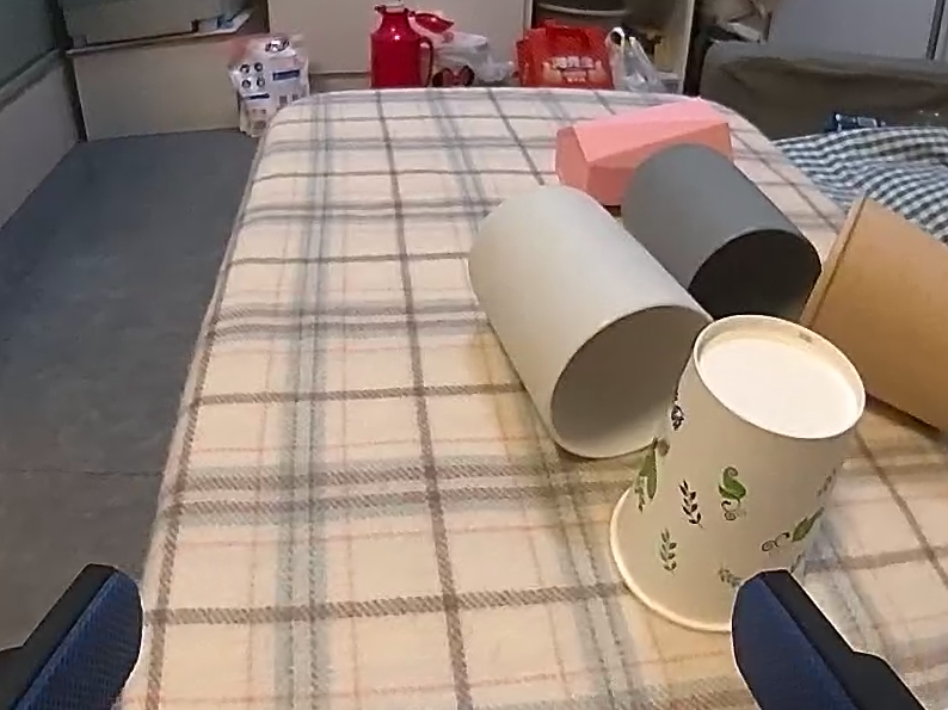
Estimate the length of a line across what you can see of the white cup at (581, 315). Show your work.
Physical size ≈ 6.6 cm
Endpoints: (520, 378), (645, 252)
Size in pixels = √((645 - 520)² + (378 - 252)²) = 177 px
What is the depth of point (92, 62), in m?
1.756
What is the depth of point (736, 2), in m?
2.005
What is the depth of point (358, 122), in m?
0.535
